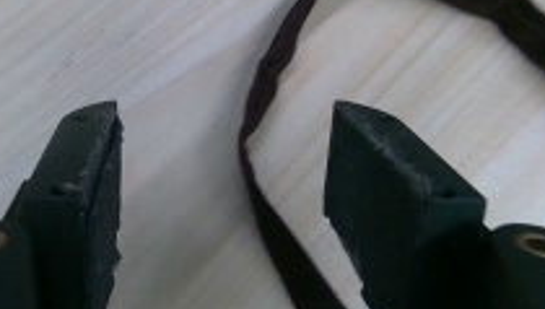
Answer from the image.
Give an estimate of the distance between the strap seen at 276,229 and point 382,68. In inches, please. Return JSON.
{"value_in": 2.1}
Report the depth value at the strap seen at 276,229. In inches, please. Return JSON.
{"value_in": 5.8}
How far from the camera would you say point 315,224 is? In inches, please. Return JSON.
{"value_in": 6.0}
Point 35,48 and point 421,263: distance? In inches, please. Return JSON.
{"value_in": 4.8}
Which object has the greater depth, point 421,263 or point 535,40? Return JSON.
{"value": "point 535,40"}
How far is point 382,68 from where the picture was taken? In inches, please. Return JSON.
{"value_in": 6.4}
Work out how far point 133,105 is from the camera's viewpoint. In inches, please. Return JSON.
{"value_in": 6.0}
